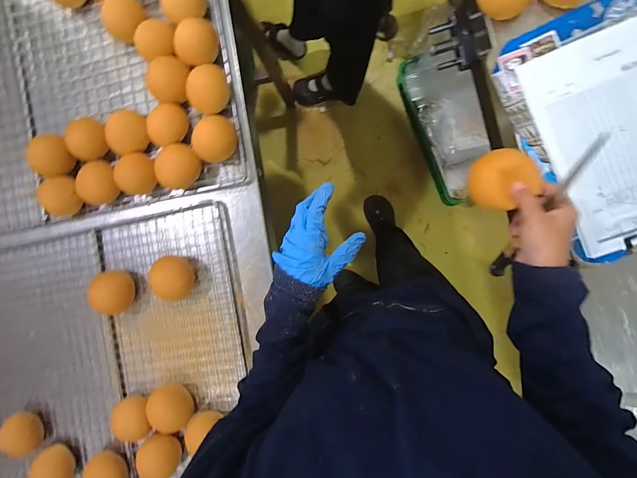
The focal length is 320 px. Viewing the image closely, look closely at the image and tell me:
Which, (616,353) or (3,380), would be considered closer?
(616,353)

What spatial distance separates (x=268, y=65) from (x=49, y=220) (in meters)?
0.849

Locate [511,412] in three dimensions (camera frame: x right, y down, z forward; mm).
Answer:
(151, 136, 249)

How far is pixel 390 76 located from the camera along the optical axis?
1372 millimetres

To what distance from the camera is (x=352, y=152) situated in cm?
140.4

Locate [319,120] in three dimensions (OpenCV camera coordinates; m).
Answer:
(0.005, -0.527, 1.417)

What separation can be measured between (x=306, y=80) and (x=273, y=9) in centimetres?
43.1

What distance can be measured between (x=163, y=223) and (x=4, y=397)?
1.633 ft

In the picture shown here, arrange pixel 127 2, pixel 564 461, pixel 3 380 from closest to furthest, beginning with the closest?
pixel 564 461, pixel 127 2, pixel 3 380

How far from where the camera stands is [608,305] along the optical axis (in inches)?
18.22

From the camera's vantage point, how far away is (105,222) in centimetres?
61.3

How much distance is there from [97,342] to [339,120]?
117.6 centimetres

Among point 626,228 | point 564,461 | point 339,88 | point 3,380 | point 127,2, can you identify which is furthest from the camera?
point 339,88

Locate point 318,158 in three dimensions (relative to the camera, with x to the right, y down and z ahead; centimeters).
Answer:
(-0.2, -36.1, 142.5)

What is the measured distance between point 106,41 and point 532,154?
0.800 m

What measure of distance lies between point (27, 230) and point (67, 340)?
24.3 centimetres

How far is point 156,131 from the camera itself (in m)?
0.576

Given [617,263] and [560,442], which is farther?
[617,263]

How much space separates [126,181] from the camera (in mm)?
581

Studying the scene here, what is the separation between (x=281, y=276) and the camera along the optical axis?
395 millimetres

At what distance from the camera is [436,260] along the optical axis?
1.379 meters

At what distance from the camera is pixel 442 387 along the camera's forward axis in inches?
10.77
